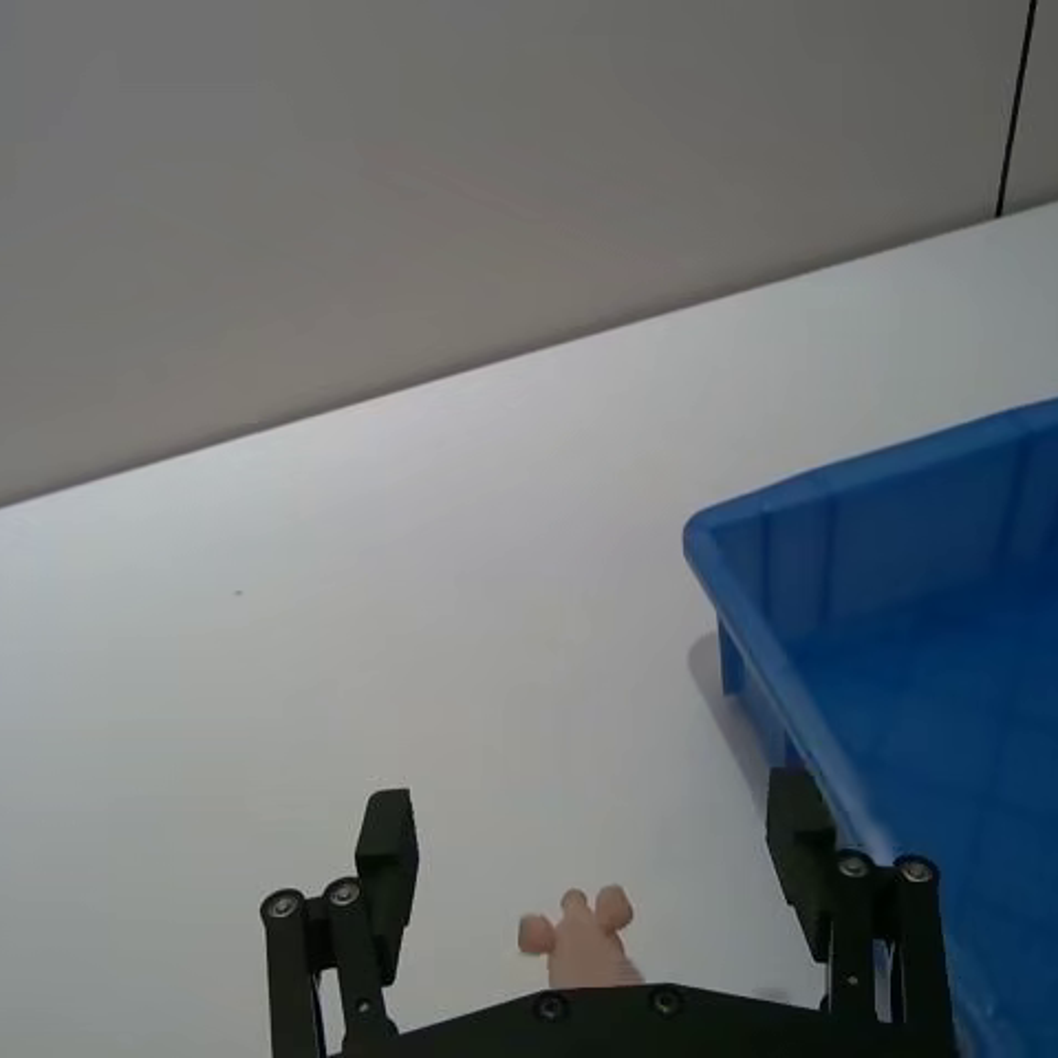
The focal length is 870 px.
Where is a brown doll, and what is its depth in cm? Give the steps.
Position in the image: (596, 931)
Edges: (521, 947), (617, 935)
Apparent size = √((617 − 521)² + (947 − 935)²) = 97 px
Real size ≈ 2.9 cm
Depth = focal length × real size ÷ apparent size = 870 × 2.9 ÷ 97 = 26.0 cm
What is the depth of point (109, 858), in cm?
31.1
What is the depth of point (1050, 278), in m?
0.498
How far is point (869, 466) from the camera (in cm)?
29.2
